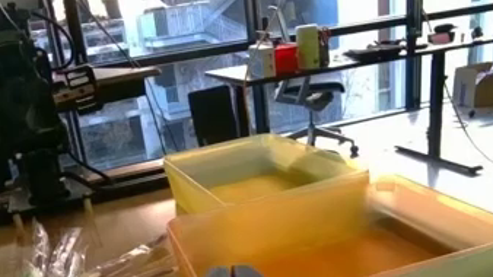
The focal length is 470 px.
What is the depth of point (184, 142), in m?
3.829
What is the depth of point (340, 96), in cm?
419.3
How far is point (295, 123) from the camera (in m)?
3.915
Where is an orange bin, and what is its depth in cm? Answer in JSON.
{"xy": [333, 235], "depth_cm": 54.1}
